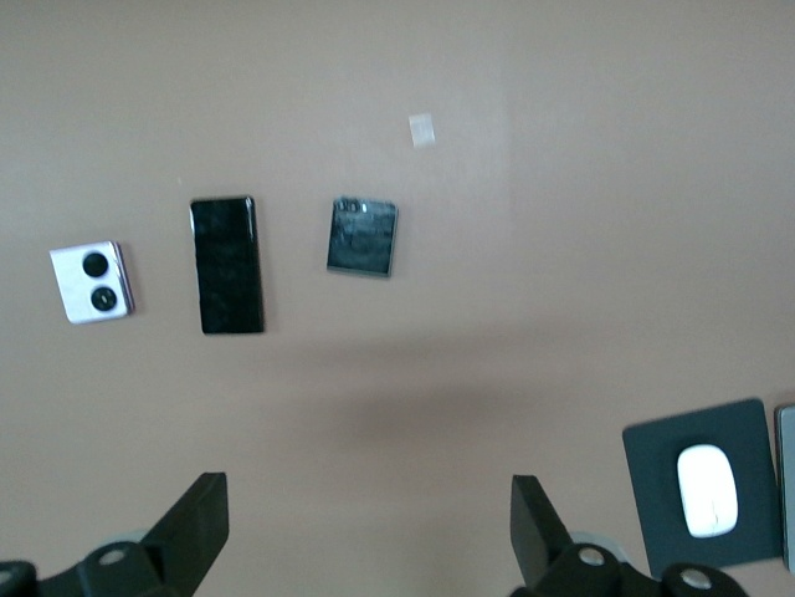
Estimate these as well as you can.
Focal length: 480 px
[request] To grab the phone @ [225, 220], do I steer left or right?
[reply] left
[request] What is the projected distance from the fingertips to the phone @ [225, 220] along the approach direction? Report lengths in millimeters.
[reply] 388 mm
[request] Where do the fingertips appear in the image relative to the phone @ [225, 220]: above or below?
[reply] below
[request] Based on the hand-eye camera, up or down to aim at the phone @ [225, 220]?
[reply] up
